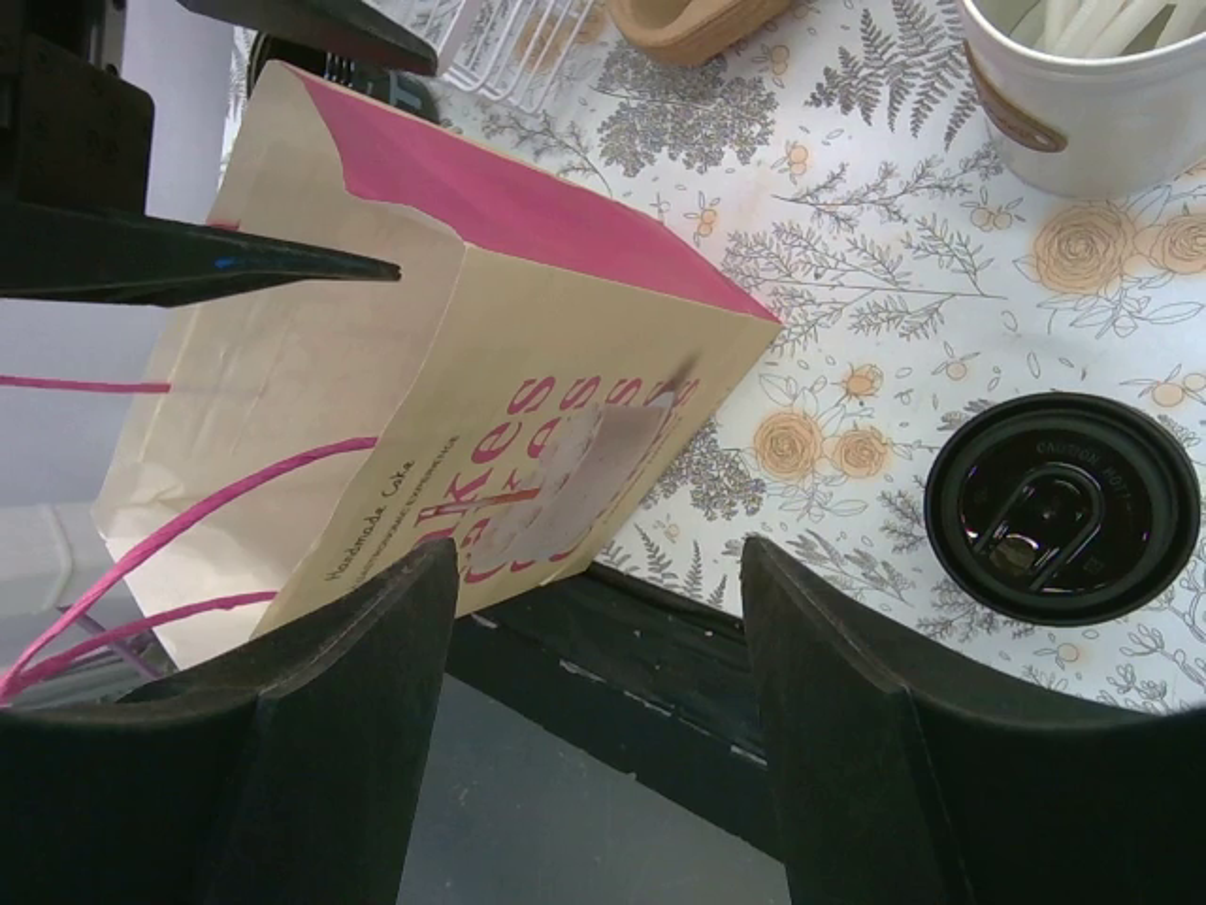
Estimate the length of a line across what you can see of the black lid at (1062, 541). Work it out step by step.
Real span ≈ 8.5 cm
Opposite edges: (1062, 394), (1062, 625)
Apparent span = 625 - 394 = 231 px
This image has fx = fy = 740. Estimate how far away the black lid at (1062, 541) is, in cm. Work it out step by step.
Distance = focal length * real span / apparent span = 740 * 8.5 / 231 = 27.2 cm
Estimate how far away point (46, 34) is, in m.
0.187
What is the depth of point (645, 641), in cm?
48.6
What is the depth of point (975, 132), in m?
0.369
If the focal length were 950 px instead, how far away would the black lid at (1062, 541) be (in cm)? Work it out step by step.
Distance = focal length * real span / apparent span = 950 * 8.5 / 231 = 35.0 cm
